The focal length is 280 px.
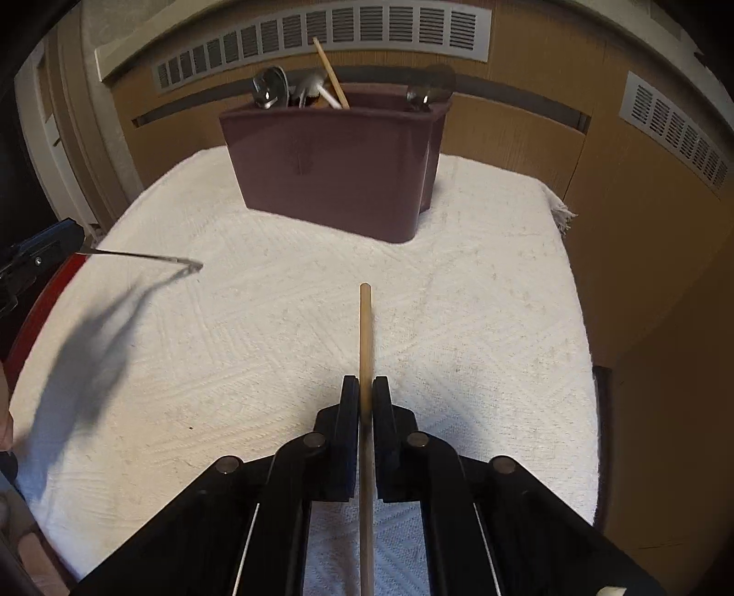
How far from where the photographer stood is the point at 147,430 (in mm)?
124

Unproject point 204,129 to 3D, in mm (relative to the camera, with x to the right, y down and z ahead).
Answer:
(-300, -340, 382)

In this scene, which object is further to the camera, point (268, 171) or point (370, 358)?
point (268, 171)

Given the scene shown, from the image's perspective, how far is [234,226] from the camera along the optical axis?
23.7 cm

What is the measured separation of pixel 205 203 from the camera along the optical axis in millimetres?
268

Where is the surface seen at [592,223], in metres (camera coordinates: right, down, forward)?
(0.353, -0.136, 0.321)

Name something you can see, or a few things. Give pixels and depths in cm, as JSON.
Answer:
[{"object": "wooden chopstick", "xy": [366, 339], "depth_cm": 16.1}, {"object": "white textured cloth", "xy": [482, 321], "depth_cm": 17.0}, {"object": "maroon utensil holder", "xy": [335, 170], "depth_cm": 18.2}]

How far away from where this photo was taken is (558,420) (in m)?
0.13

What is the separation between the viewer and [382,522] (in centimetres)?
10.3

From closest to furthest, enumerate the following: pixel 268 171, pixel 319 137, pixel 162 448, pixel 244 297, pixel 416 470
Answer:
pixel 416 470 < pixel 162 448 < pixel 319 137 < pixel 244 297 < pixel 268 171

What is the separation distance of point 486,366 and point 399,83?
14.05 inches

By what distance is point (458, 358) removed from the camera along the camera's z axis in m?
0.15

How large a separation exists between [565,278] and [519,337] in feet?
0.29

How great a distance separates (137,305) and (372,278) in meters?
0.20

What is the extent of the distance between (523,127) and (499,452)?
1.205ft

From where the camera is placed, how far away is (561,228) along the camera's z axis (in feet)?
1.14

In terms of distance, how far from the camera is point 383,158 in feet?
0.53

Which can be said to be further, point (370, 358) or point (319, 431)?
point (370, 358)
